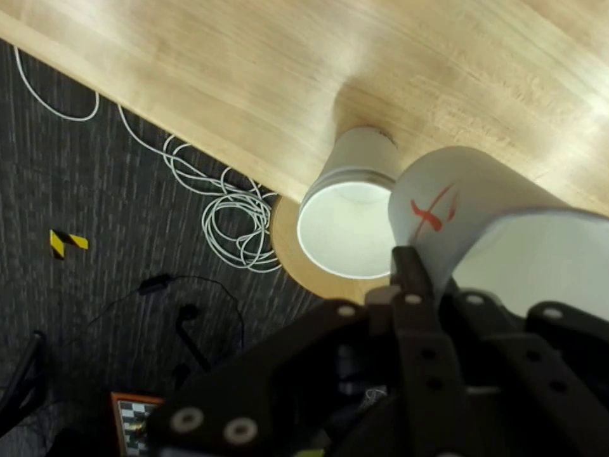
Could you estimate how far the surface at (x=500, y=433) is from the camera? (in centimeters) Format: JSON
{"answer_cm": 8.1}
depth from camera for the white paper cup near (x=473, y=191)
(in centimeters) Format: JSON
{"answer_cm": 15.6}
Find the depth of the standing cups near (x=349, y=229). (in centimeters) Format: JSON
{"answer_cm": 32.2}
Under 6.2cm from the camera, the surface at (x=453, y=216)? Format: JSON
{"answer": false}
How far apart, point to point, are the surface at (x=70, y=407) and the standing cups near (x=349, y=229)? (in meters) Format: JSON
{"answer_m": 2.763}
